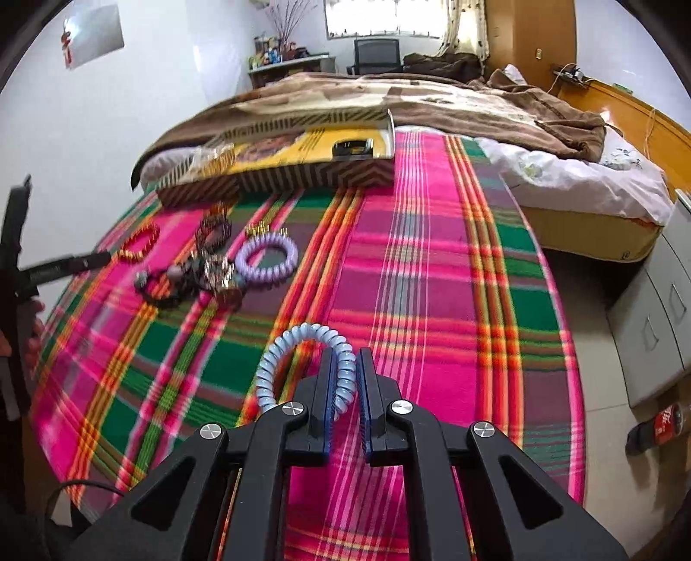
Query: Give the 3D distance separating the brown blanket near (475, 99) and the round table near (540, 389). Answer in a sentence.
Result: From the brown blanket near (475, 99) to the round table near (540, 389) it is 1.320 m.
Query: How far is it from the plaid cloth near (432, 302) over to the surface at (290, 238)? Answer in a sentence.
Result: The vector from the plaid cloth near (432, 302) to the surface at (290, 238) has a length of 0.130 m.
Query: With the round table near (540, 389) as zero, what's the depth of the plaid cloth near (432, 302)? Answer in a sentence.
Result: The additional distance from the camera to the plaid cloth near (432, 302), beyond the round table near (540, 389), is 0.050 m.
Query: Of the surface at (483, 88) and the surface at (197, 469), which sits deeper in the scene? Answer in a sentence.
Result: Comparing the surface at (197, 469) and the surface at (483, 88), the more distant object is the surface at (483, 88).
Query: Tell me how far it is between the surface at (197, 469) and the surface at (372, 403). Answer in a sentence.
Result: The distance of the surface at (197, 469) from the surface at (372, 403) is about 0.054 m.
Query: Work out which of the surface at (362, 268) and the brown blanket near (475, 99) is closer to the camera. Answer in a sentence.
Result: Of the two, the surface at (362, 268) and the brown blanket near (475, 99), the one nearest the camera is the surface at (362, 268).
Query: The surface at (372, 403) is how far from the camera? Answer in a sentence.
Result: The distance between the lens and the surface at (372, 403) is 0.076 m.
